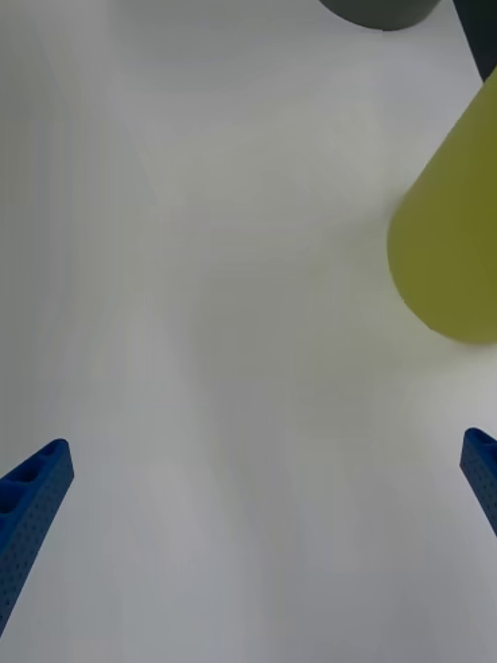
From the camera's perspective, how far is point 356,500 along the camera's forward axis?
0.41 metres

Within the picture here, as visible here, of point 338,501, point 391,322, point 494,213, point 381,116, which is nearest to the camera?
point 494,213

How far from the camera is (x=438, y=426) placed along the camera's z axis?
42.9 cm

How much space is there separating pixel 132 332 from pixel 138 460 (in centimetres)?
9.2

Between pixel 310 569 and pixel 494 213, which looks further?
pixel 310 569

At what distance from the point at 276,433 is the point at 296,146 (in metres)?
0.25

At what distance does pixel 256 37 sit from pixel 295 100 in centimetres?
7.4

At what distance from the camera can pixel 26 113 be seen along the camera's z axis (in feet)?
1.38

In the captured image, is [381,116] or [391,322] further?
[381,116]

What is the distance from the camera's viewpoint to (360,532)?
1.322 feet

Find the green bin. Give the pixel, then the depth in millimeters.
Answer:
(490,251), 301 millimeters

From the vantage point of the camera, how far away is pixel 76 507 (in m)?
0.37

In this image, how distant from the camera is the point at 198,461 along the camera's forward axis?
1.282ft

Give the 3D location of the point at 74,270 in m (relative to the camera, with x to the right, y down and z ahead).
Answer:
(-0.131, -0.047, 0.402)

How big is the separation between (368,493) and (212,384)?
5.75 inches

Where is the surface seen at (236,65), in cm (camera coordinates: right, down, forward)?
(-1.1, -24.2, 46.5)

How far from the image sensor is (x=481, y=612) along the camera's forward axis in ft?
1.34

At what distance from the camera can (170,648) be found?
0.36 m
